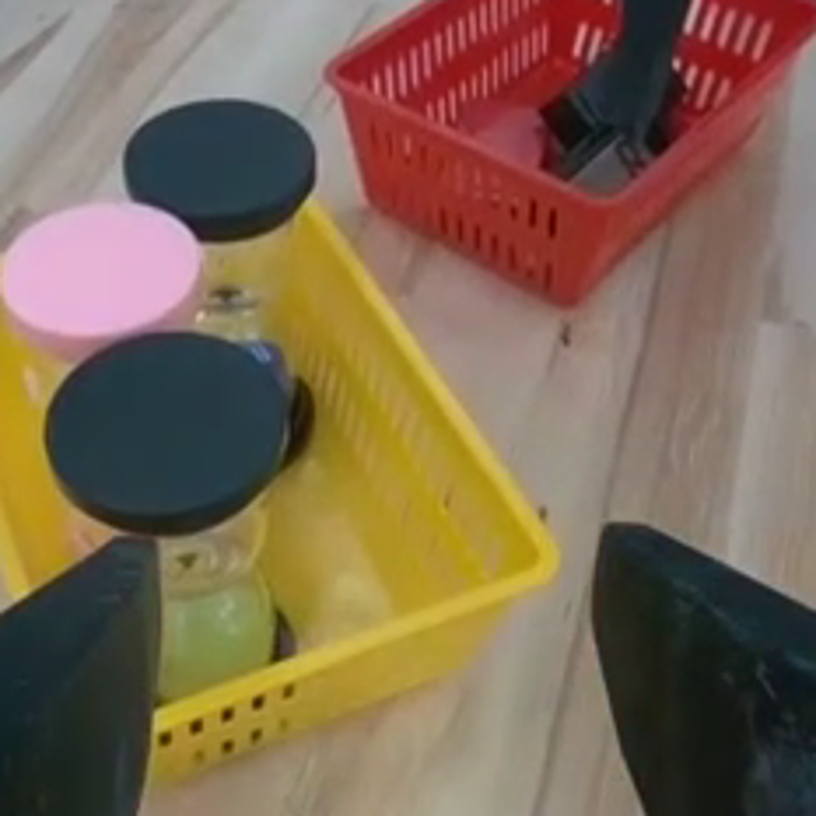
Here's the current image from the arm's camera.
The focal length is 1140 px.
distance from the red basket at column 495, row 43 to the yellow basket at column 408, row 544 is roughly 23 centimetres
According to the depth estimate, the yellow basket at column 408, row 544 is 31 centimetres from the camera.
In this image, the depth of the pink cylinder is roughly 25 centimetres.
